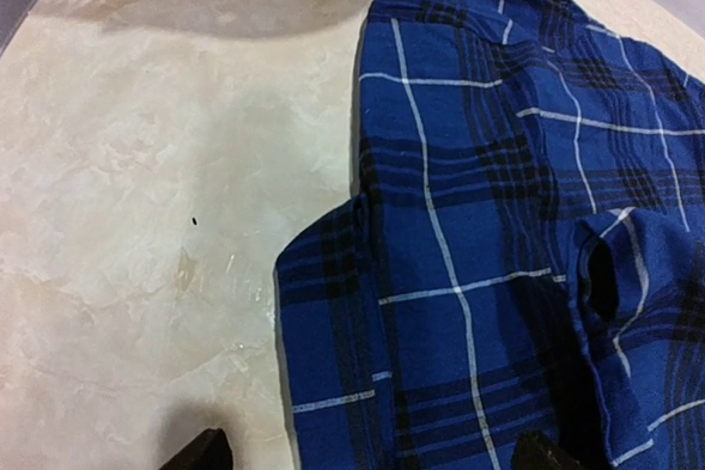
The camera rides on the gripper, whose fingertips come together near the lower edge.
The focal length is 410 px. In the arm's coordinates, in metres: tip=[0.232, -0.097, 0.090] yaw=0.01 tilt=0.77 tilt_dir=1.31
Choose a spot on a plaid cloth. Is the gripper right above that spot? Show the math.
Plaid cloth: pixel (536, 264)
Where the gripper would land: (329, 422)
Error right in the picture ≈ 0.114 m
Error up in the picture ≈ 0.076 m
Picture right, in the arm's axes = (cos(yaw), sin(yaw)) = (cos(0.01), sin(0.01)) = (1.000, 0.010)
Picture up, in the arm's axes = (-sin(yaw), cos(yaw)) = (-0.010, 1.000)
Move = error right · picture right + error up · picture up = 0.114 · (1.000, 0.010) + 0.076 · (-0.010, 1.000) = (0.113, 0.077) m
New position = tip + move = (0.232, -0.097) + (0.113, 0.077) = (0.345, -0.020) m
Length of the move = √(0.113² + 0.077²) = 0.137 m
Lined up (within 0.02 m)? 0.137 ≥ 0.02, so no
